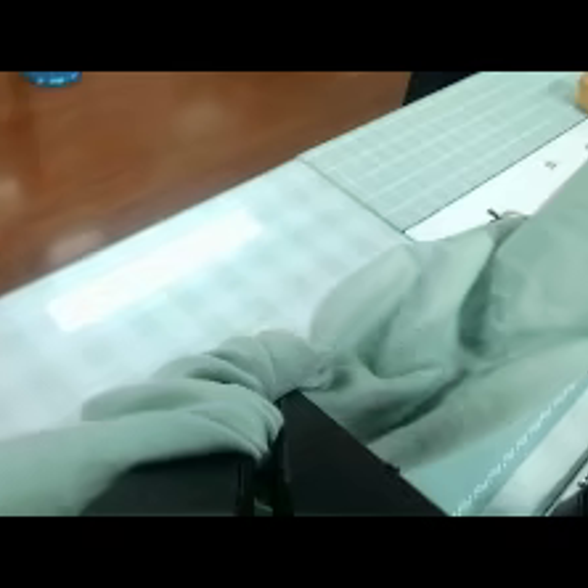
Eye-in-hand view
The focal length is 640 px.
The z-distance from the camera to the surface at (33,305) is 85.7 cm.
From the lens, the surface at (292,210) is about 108.2 cm away.
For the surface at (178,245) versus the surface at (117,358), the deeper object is the surface at (178,245).
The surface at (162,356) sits 84.1 cm from the camera.
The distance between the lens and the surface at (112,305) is 88.2 cm.
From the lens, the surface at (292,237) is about 103.8 cm away.
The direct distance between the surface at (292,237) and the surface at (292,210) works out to 6.6 cm.
